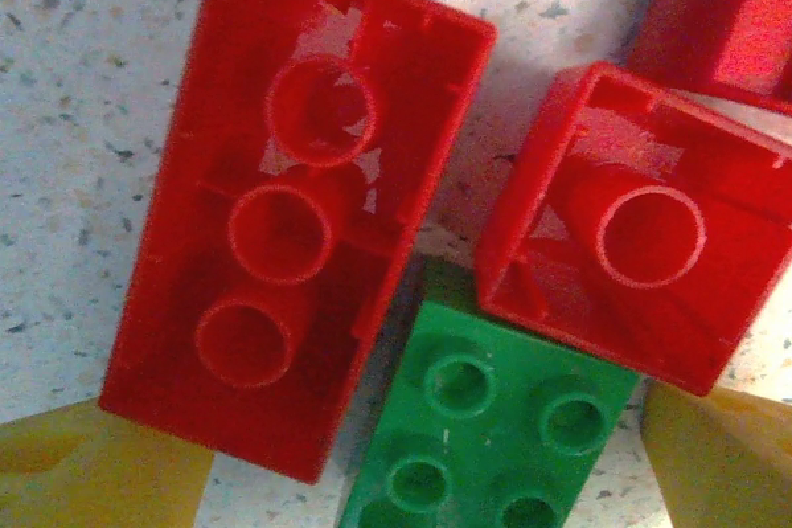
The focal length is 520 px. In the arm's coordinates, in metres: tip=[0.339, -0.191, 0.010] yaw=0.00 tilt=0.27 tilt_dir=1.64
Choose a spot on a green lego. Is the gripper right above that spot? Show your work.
Green lego: at (489, 428)
Going straight down, the gripper lands at: (430, 404)
Error right in the picture ~ 0.008 m
Error up in the picture ~ 0.009 m, ignoring height (the point only appears below the landing spot because of the viewpoint)
Picture right, in the arm's axes = (cos(yaw), sin(yaw)) = (cos(0.00), sin(0.00)) = (1.000, 0.000)
Picture up, in the arm's axes = (-sin(yaw), cos(yaw)) = (0.000, 1.000)
Move = error right * picture right + error up * picture up = 0.008 * (1.000, 0.000) + 0.009 * (0.000, 1.000) = (0.008, 0.009) m
New position = tip + move = (0.339, -0.191) + (0.008, 0.009) = (0.347, -0.182) m
Length of the move = sqrt(0.008**2 + 0.009**2) = 0.012 m
Lined up (within 0.02 m)? 0.012 < 0.02, so yes
